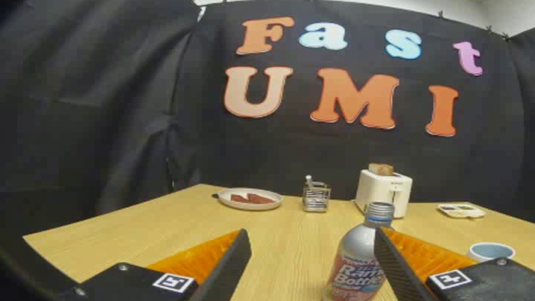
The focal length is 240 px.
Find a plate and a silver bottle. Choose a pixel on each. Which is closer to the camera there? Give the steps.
Plate: pixel (242, 191), depth: about 77.6 cm
Silver bottle: pixel (355, 281), depth: about 20.8 cm
Comparison: 20.8 < 77.6
Closer: silver bottle
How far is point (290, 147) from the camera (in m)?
0.859
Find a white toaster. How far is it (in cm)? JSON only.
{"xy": [378, 188], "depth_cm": 61.0}
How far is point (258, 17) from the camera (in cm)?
87.7
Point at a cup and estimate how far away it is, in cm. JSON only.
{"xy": [484, 251], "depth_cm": 24.7}
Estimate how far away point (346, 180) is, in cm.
83.8
